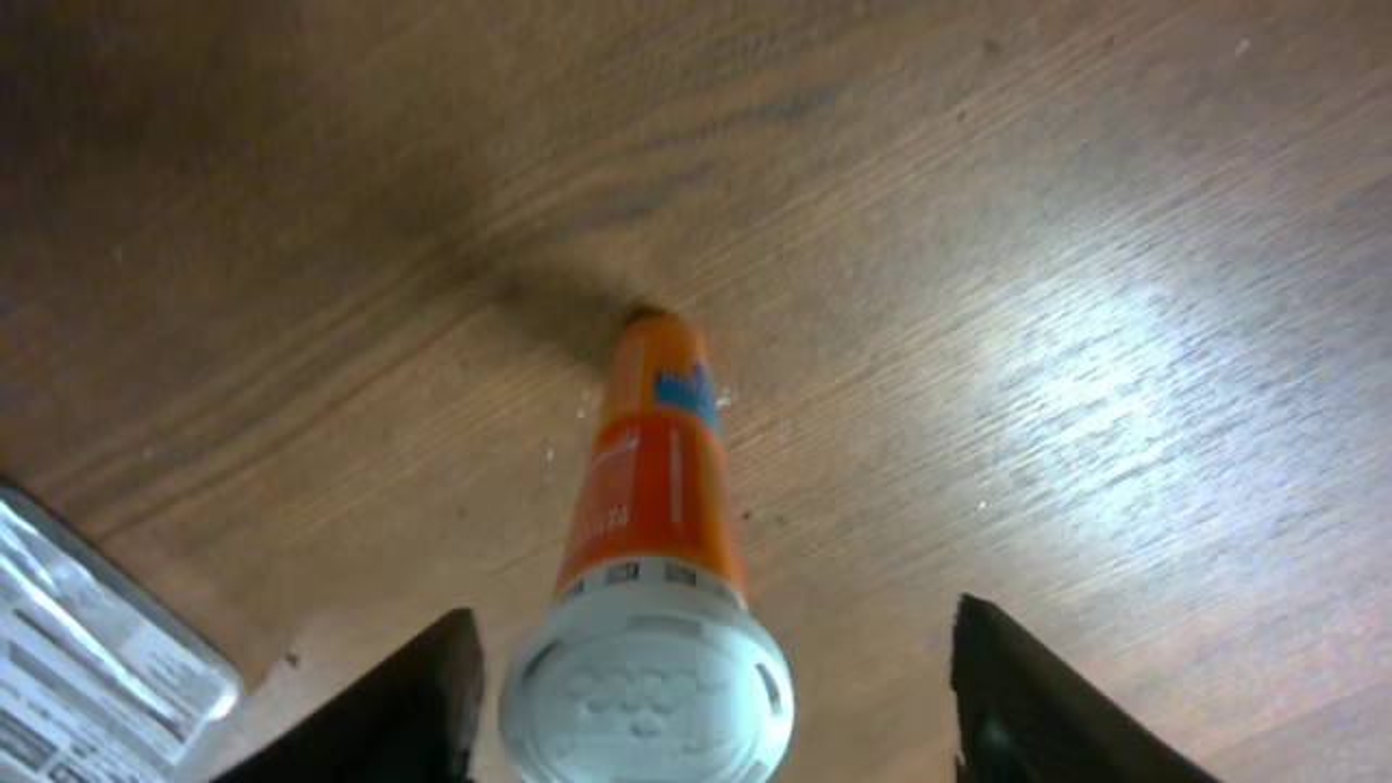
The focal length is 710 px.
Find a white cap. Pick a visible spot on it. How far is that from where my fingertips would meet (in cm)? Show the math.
Where the fingertips would meet: pixel (688, 648), depth: about 9.5 cm
White cap: pixel (649, 684), depth: about 7.9 cm
Forward = object depth - fingertip depth = 7.9 - 9.5 = -1.6 cm
Right of the fingertips: about -0.4 cm
Down from the fingertips: about -0.2 cm
Straight-line distance = sqrt(forward^2 + right^2 + down^2) = sqrt((-1.6)^2 + (-0.4)^2 + (-0.2)^2) = 1.7 cm
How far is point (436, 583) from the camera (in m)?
0.234
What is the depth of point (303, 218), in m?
0.192
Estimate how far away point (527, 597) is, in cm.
23.6
